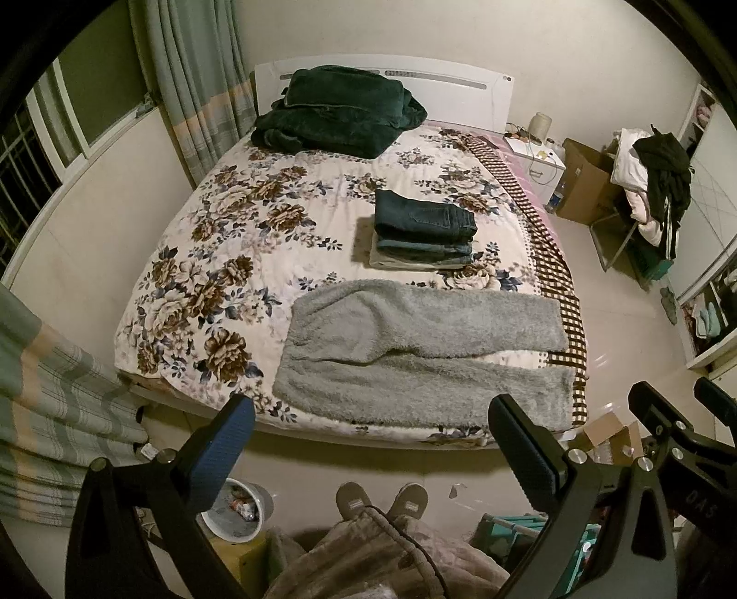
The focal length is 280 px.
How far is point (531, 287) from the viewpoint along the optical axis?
86.6cm

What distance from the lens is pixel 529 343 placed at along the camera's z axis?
2.532 ft

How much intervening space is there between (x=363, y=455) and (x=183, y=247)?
1141 mm

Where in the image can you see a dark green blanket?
(336,115)

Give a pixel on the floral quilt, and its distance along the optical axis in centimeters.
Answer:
[257,230], 100.4 centimeters

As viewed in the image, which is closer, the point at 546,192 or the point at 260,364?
the point at 260,364

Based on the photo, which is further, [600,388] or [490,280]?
[600,388]

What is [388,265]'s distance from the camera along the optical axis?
907 millimetres

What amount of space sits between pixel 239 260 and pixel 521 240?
3.535 feet

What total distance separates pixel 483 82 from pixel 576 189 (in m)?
1.056

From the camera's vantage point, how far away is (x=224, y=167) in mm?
1259

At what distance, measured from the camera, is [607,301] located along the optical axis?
58.29 inches

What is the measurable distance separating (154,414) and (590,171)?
124.63 inches

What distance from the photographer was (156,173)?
1076mm

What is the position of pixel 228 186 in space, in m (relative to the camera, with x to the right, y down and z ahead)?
(-0.686, -0.613, 1.161)

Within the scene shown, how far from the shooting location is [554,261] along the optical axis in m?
0.923

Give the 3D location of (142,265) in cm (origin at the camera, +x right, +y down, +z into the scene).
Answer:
(-121.0, -24.6, 113.5)

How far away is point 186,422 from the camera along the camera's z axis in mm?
1065

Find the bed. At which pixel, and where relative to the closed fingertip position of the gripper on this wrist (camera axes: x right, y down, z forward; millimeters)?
(221, 257), offset (-546, -235, 804)

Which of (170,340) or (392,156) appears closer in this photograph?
(170,340)
